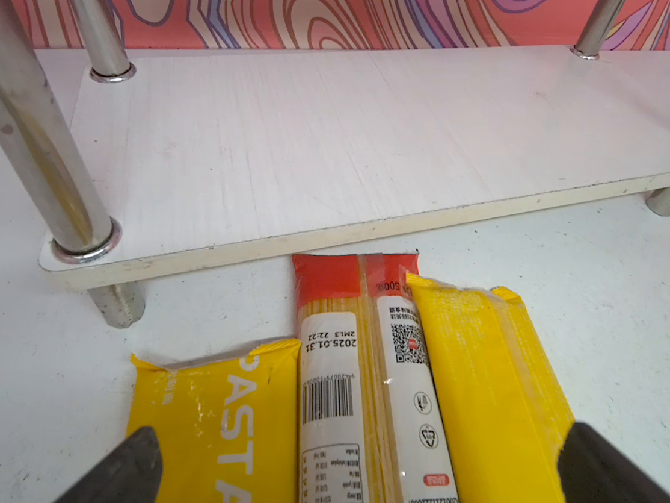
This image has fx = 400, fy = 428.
In the left-right direction, the red-ended bag at (358, 398) is displaced from the claw by 0.2 centimeters to the right.
Depth-wise, along the approach, the red-ended bag at (358, 398) lies in front of the fingers by 8.5 centimeters.
